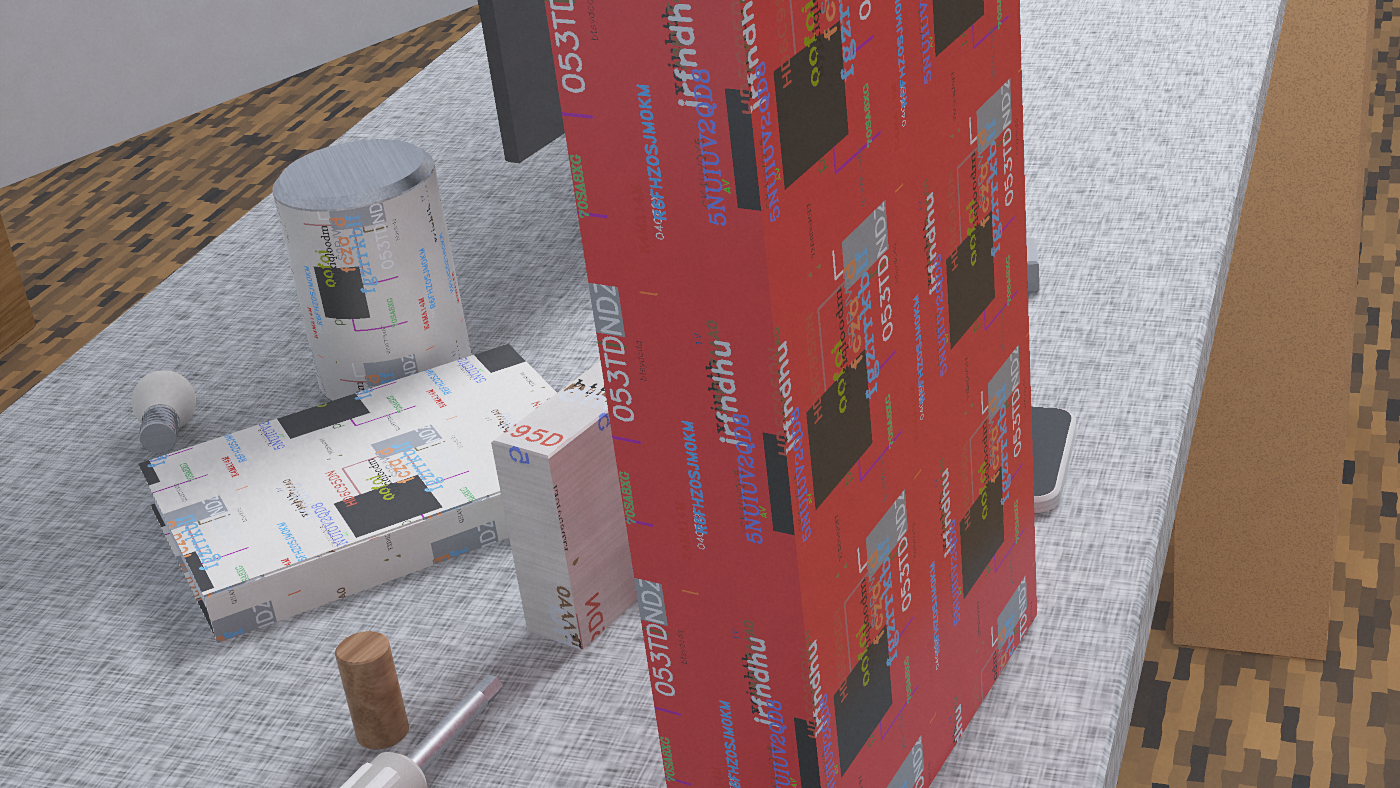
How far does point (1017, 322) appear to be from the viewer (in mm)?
626

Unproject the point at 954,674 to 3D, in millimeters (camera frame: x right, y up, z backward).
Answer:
(84, -93, -626)

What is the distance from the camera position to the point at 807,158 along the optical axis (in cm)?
47.0

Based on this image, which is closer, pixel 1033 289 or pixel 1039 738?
pixel 1039 738

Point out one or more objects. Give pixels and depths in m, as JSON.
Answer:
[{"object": "box", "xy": [566, 514], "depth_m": 0.682}, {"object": "cylinder", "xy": [372, 689], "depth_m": 0.657}]

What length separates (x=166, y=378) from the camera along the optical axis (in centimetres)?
88.0

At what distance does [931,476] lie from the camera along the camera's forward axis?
1.899ft

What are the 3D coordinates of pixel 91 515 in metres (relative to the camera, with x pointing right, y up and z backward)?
(-0.268, -0.054, -0.834)

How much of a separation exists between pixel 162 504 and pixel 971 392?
1.209ft

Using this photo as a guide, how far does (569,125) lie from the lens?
469mm

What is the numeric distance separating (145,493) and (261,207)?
317 millimetres

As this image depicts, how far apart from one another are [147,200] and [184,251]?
0.294m

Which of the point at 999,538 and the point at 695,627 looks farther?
the point at 999,538

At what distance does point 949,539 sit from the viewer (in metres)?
0.601

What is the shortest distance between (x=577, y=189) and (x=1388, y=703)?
1739 mm

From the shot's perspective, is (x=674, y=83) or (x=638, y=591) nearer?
(x=674, y=83)

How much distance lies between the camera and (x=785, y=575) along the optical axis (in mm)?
507

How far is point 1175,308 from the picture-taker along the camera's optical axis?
2.916ft
